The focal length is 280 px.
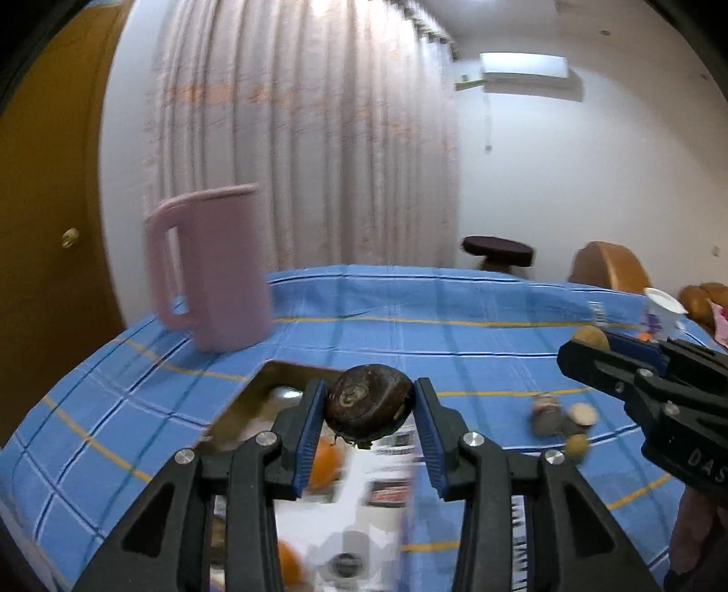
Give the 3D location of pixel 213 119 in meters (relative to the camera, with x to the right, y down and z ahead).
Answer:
(-0.528, -0.673, 0.683)

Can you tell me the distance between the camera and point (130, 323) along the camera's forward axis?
28.68 inches

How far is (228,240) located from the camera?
306mm

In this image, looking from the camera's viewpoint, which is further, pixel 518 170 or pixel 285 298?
pixel 518 170

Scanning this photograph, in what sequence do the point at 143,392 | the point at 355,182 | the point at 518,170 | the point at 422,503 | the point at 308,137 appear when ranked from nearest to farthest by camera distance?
1. the point at 422,503
2. the point at 143,392
3. the point at 308,137
4. the point at 355,182
5. the point at 518,170

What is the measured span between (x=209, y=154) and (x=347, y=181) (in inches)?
29.76

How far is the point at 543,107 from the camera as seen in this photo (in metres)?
1.603

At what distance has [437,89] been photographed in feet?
5.572

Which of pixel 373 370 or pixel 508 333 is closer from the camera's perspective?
pixel 373 370

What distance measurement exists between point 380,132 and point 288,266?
3.067ft

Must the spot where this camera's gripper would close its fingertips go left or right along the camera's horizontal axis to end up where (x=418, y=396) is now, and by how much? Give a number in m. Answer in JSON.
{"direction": "right", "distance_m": 0.021}

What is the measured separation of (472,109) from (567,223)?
4.562ft

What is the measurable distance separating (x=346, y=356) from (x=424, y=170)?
2.004 m

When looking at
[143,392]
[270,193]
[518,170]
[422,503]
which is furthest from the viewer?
[518,170]

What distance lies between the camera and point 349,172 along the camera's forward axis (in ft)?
4.291

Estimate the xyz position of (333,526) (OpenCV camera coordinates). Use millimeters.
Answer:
(-22, 145, 150)

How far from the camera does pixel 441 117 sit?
6.106 ft

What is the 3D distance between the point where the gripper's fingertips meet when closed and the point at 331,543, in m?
0.119

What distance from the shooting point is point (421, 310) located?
1.406 ft

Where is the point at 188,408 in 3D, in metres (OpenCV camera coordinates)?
(-0.188, 0.099, 0.240)

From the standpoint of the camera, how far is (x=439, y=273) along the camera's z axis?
456 millimetres

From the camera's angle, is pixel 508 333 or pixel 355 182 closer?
pixel 508 333

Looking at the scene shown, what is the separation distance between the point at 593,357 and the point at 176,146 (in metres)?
1.026

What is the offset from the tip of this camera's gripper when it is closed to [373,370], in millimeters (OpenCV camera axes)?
(3, -11, -11)

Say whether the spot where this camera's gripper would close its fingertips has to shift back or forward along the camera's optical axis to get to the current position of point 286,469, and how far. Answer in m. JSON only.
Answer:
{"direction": "back", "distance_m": 0.062}

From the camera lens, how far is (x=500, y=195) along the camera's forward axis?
2.232 meters

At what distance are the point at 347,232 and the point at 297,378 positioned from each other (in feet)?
4.202
